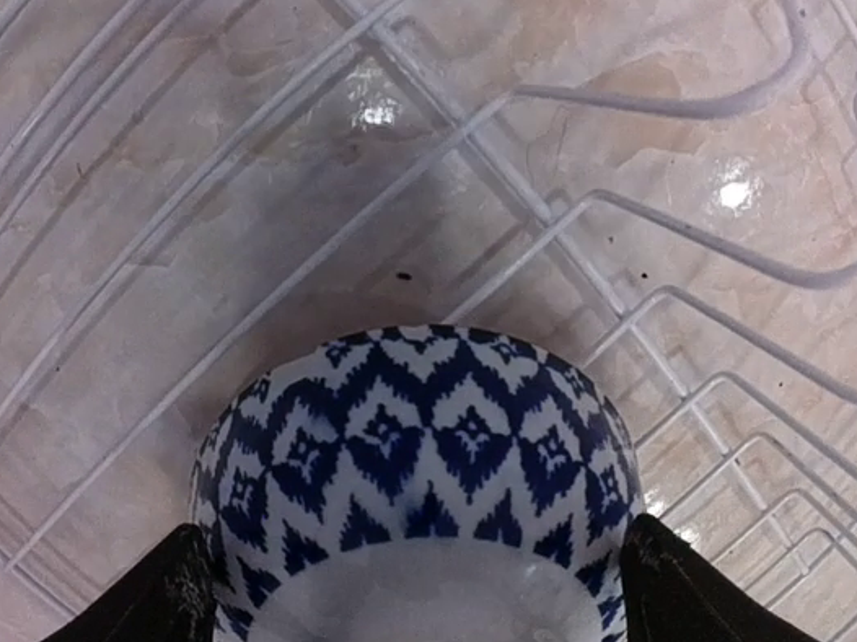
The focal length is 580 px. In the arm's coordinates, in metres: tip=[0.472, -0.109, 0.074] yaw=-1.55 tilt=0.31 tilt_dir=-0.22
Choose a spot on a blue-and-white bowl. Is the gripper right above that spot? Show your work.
Blue-and-white bowl: pixel (417, 491)
Where the gripper would land: (414, 553)
Error right in the image ≈ 0.000 m
Error up in the image ≈ 0.019 m
Image right, in the arm's axes = (cos(yaw), sin(yaw)) = (cos(-1.55), sin(-1.55)) = (0.021, -1.000)
Image up, in the arm's axes = (-sin(yaw), cos(yaw)) = (1.000, 0.021)
Move = error right × image right + error up × image up = 0.000 × (0.021, -1.000) + 0.019 × (1.000, 0.021) = (0.019, 0.000) m
Target = tip + move = (0.472, -0.109) + (0.019, 0.000) = (0.491, -0.109) m
Length of the move = √(0.019² + 0.000²) = 0.019 m
Lined up (within 0.02 m)? 0.019 < 0.02, so yes
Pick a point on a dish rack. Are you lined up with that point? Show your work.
Dish rack: pixel (791, 434)
Where the gripper would land: (414, 553)
Error right in the image ≈ 0.141 m
Error up in the image ≈ -0.024 m, ignoring height (the point only appears above the landing spot because of the viewpoint)
Image right, in the arm's axes = (cos(yaw), sin(yaw)) = (cos(-1.55), sin(-1.55)) = (0.021, -1.000)
Image up, in the arm's axes = (-sin(yaw), cos(yaw)) = (1.000, 0.021)
Move = error right × image right + error up × image up = 0.141 × (0.021, -1.000) + (-0.024) × (1.000, 0.021) = (-0.021, -0.142) m
Target = tip + move = (0.472, -0.109) + (-0.021, -0.142) = (0.451, -0.251) m
Length of the move = √((-0.021)² + (-0.142)²) = 0.144 m
Lined up (within 0.02 m)? 0.144 ≥ 0.02, so no
